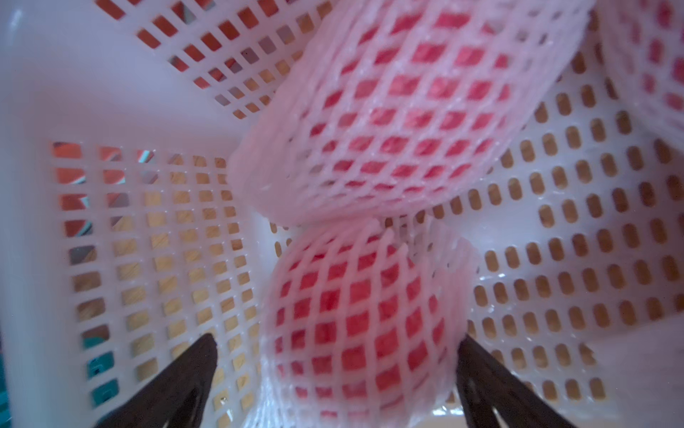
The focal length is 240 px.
1. Along the hand's own axes, what displacement gets it to the netted apple at 355,325? [inches] Count left and up and forward as positive.
-0.3, 0.6, -0.2
